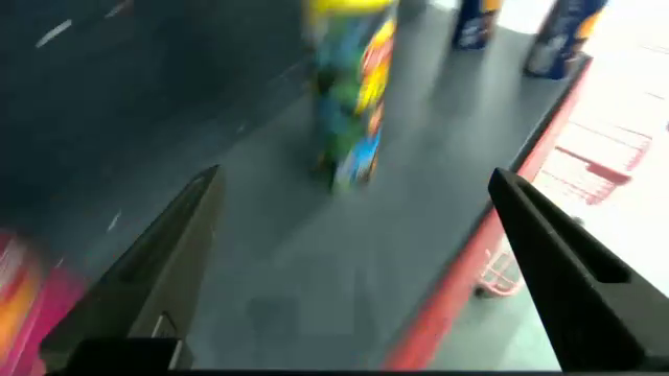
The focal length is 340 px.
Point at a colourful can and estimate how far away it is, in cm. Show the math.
Location: (566, 31)
Edges: (542, 25), (581, 44)
Apparent size = √((581 - 542)² + (44 - 25)²) = 43 px
True size ≈ 5.5 cm
Distance = focal length × true size / apparent size = 340 × 5.5 / 43 = 43.5 cm
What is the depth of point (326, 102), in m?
0.296
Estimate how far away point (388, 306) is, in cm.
29.6
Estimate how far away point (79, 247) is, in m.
0.336
